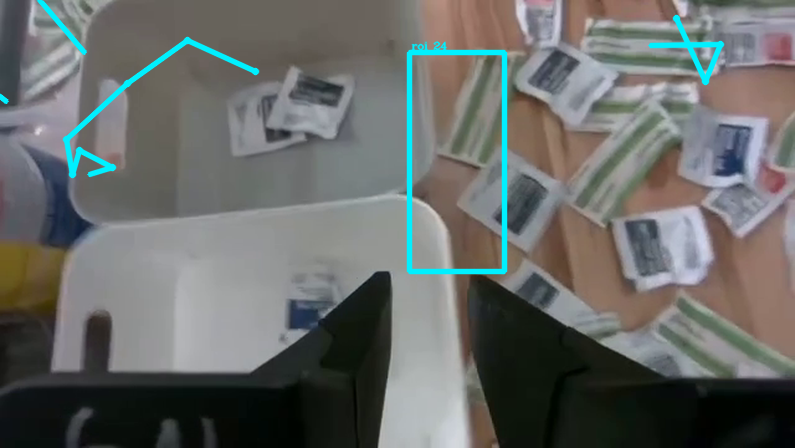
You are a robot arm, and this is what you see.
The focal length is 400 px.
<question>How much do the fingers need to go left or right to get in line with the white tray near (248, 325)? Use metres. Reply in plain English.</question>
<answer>Relative to the jaws, the side-to-side position of the white tray near (248, 325) is 0.11 m left.</answer>
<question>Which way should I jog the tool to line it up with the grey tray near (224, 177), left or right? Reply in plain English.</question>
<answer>To grasp the grey tray near (224, 177), the jaws have to slide left.</answer>
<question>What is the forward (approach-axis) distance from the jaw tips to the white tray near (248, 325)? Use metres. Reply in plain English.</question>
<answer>In the pointing direction, the distance still to close between the jaws and the white tray near (248, 325) is 0.13 m.</answer>
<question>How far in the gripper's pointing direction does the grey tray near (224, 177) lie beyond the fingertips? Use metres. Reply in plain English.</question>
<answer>The gripper's remaining advance to be level with the grey tray near (224, 177) is 0.19 m.</answer>
